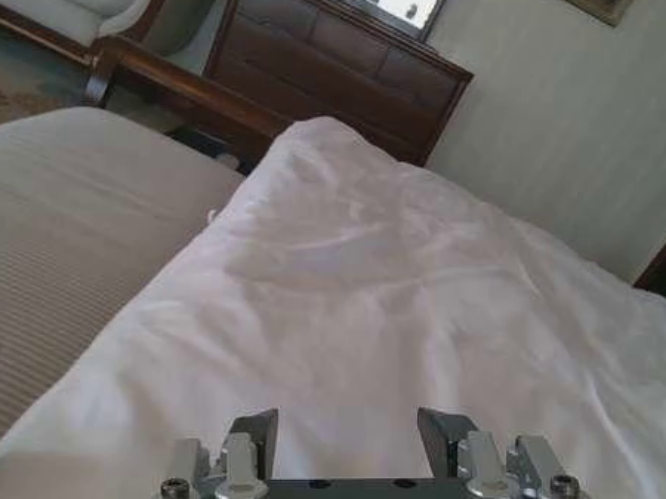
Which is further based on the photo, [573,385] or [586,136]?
[586,136]

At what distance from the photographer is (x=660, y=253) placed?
321.1cm

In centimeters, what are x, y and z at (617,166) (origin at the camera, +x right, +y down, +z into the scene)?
(149.1, -43.0, 312.2)

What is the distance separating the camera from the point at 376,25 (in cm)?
254.4

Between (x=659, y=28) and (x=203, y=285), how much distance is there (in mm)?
3138

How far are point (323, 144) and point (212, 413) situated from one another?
0.80 metres

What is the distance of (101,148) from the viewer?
107.2 cm

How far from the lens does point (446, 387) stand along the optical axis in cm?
48.8

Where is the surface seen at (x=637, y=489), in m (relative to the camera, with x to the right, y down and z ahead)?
(0.259, 0.205, 0.487)

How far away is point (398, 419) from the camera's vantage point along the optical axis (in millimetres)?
412

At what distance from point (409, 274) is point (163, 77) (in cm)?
86.7

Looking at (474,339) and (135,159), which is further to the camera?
(135,159)

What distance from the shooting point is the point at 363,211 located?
2.725 feet

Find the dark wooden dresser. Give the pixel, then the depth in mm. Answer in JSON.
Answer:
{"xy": [333, 71], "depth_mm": 2603}

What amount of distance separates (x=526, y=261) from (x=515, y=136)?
224.8 centimetres

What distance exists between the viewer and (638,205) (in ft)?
10.43

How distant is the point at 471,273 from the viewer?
80.7 centimetres

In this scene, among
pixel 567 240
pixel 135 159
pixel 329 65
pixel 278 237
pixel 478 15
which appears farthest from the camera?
pixel 567 240
